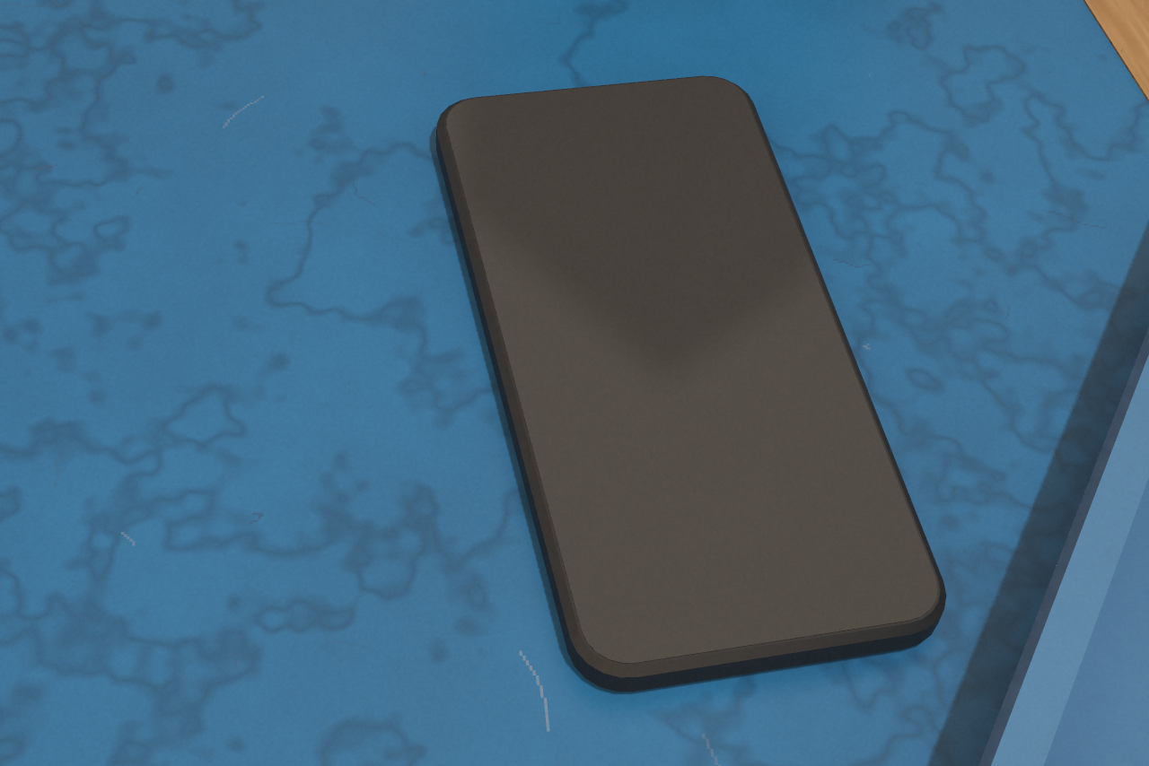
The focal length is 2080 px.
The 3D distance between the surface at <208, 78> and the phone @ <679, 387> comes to 5.3 in.
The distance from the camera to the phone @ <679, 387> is 16.1 in.
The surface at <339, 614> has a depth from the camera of 15.0 in.
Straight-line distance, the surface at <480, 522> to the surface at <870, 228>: 4.6 in.
